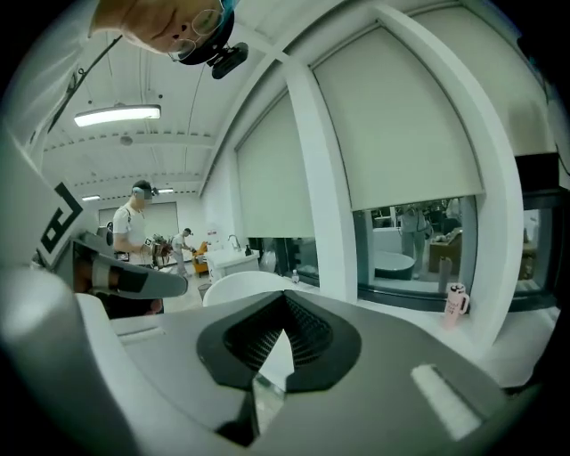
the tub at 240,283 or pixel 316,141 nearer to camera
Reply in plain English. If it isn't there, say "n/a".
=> Pixel 316,141 is nearer the lens.
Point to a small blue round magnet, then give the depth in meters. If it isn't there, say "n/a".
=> n/a
